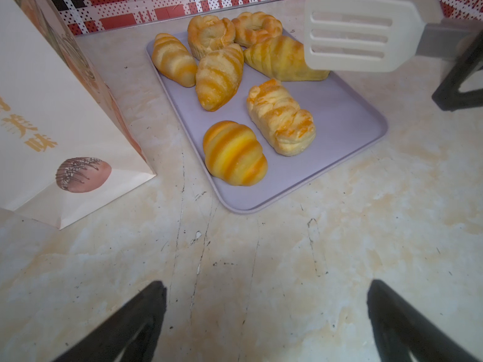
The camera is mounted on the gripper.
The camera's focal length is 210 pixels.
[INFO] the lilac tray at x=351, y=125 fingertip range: 0.282 m
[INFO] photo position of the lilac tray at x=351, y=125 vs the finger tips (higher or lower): Higher
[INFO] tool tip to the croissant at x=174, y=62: 0.345 m
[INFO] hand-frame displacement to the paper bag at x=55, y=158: Left by 0.177 m, then up by 0.020 m, then forward by 0.104 m
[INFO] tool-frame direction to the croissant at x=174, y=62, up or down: Up
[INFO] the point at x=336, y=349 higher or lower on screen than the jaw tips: Lower
